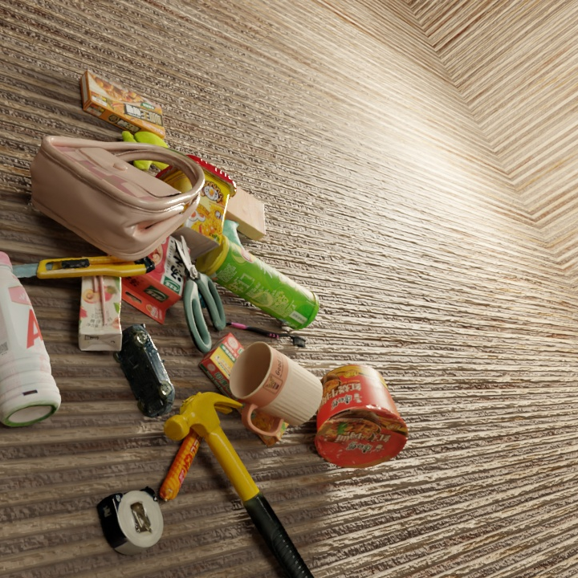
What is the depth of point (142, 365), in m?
0.905
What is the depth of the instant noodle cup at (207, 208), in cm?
113.0
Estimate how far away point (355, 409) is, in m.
1.077
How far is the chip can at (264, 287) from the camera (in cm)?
118.3
